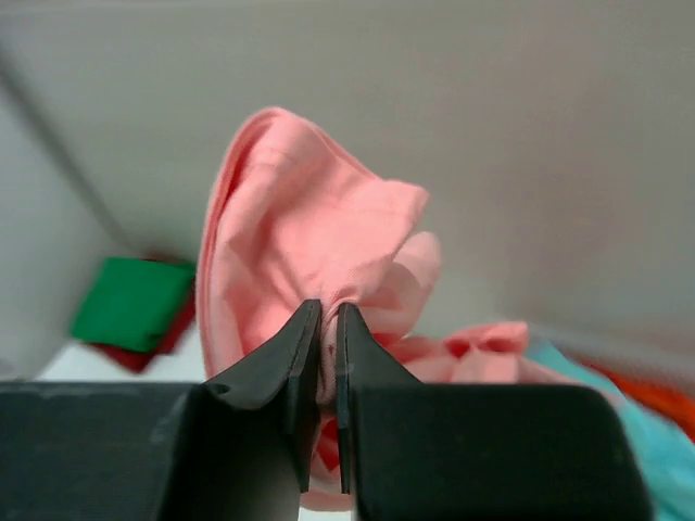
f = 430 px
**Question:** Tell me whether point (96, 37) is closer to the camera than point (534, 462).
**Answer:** no

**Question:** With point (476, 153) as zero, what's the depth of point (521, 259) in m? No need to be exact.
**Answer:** The depth of point (521, 259) exceeds that of point (476, 153) by 0.08 metres.

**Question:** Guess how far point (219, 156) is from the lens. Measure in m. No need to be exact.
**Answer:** The distance from the camera to point (219, 156) comes out to 0.64 metres.

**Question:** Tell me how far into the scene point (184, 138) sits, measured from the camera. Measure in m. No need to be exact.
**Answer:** The distance from the camera to point (184, 138) is 0.64 metres.

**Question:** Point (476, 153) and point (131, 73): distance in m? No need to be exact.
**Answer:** Measured in 3D, the distance from point (476, 153) to point (131, 73) is 0.48 metres.

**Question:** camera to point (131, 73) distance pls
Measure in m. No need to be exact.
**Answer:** Point (131, 73) lies at roughly 0.59 metres from the camera.

